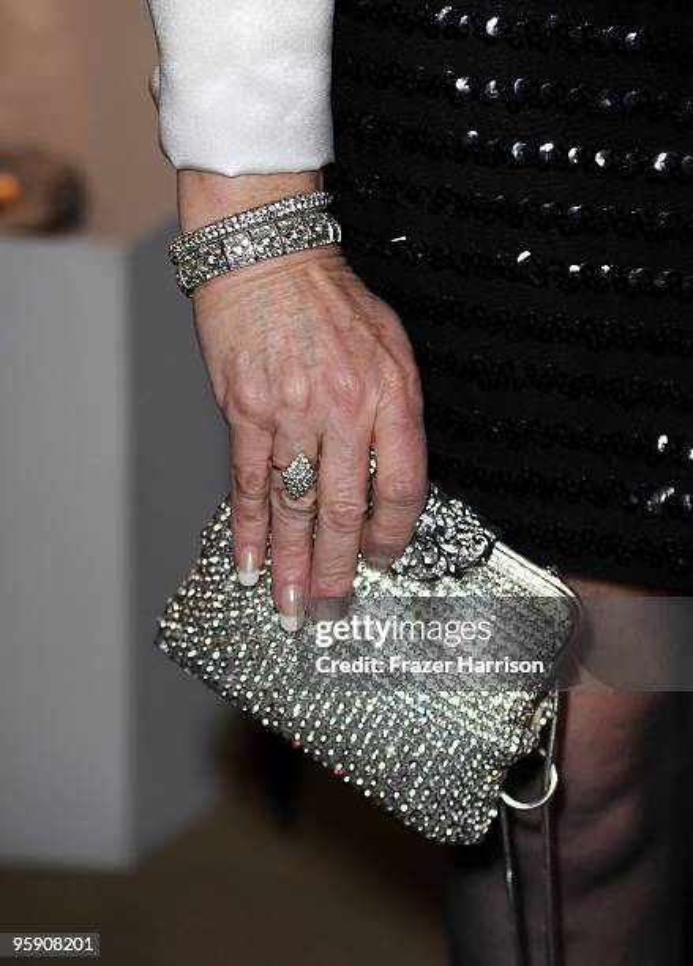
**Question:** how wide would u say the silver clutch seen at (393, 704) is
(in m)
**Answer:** 0.159 meters.

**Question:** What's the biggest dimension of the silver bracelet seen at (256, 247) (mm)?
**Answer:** 62 millimeters.

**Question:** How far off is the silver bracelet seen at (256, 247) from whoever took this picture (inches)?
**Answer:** 36.5 inches.

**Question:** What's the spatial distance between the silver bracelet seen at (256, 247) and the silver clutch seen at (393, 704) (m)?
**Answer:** 0.195 meters.

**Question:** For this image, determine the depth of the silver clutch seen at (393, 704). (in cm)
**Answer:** 98.8 centimeters.

